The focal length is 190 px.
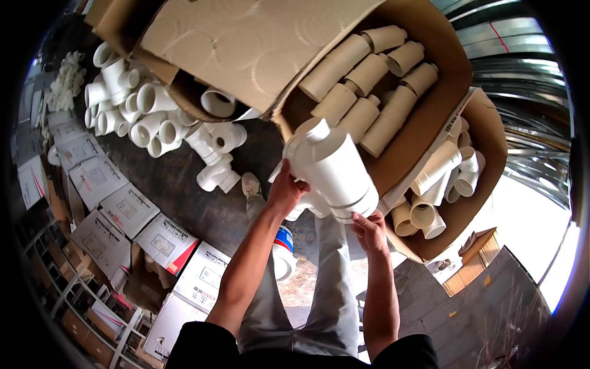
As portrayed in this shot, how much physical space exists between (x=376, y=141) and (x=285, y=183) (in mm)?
477

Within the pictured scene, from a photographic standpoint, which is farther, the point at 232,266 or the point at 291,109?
the point at 291,109

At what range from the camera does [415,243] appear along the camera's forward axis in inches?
30.63

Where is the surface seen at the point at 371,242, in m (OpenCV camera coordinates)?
(0.162, 0.132, 0.362)

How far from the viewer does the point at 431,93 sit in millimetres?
613

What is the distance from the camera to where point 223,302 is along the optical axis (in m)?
0.300

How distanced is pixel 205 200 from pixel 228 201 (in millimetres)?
152

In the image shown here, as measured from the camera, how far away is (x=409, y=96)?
2.052 ft

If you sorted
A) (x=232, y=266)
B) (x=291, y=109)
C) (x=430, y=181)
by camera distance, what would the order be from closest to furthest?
(x=232, y=266) < (x=430, y=181) < (x=291, y=109)

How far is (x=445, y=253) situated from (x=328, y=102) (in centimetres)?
87.7

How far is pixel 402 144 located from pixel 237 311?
77.1 centimetres

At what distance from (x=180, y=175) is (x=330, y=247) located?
3.017 feet

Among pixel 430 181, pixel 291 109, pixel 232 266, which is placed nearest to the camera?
pixel 232 266

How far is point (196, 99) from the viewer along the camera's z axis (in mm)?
519

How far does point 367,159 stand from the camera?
0.806 m

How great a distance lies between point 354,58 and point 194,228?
132.1 cm

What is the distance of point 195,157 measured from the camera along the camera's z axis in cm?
92.5

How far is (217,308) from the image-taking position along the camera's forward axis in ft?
0.932

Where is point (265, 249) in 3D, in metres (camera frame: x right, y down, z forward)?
(-0.068, 0.155, 0.407)

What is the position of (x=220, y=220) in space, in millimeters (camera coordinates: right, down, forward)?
(-466, 247, 1084)

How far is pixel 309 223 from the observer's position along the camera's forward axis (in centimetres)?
109.6
